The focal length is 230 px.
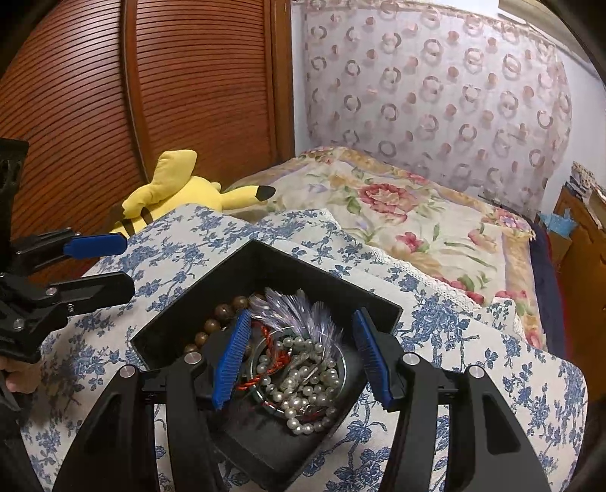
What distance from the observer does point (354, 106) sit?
1623 millimetres

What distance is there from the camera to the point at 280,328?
6.14 inches

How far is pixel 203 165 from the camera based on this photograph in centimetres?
86.7

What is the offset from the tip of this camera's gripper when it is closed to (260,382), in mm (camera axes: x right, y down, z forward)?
(-28, 45, 3)

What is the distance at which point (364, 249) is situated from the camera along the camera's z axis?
62.0 centimetres

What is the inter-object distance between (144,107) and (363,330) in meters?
0.880

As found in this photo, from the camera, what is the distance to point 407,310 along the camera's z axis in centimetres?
19.4

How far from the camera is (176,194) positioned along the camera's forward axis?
21.40 inches

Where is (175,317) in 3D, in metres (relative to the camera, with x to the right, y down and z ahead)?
(-0.089, 0.044, 0.143)

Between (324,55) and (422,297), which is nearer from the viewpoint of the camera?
(422,297)

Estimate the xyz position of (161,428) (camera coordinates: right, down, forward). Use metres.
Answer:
(-0.106, 0.131, 0.115)

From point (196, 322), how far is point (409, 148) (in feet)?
6.385

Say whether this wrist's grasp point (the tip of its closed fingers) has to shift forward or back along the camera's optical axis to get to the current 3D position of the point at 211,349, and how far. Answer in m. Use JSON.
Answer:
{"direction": "back", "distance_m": 0.047}

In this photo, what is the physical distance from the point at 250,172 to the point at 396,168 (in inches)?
31.07

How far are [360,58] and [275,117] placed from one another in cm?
105.0

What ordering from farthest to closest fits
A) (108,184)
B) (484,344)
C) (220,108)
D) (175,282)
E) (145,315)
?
1. (220,108)
2. (108,184)
3. (175,282)
4. (145,315)
5. (484,344)

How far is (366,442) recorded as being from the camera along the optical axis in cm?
11.5

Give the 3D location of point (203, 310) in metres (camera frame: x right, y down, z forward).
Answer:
(-0.075, 0.042, 0.165)

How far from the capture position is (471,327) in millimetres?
171

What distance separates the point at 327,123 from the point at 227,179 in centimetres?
131.6

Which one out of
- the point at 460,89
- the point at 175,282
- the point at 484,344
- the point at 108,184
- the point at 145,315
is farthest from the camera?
the point at 460,89

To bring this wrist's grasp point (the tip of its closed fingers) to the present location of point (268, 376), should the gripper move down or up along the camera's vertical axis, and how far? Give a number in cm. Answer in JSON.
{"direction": "down", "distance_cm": 4.2}

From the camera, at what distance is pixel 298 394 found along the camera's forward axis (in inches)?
5.02

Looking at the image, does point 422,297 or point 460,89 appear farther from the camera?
point 460,89

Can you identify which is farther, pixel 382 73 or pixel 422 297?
pixel 382 73

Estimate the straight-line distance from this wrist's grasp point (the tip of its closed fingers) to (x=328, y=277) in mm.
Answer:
37

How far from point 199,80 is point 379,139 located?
1501mm
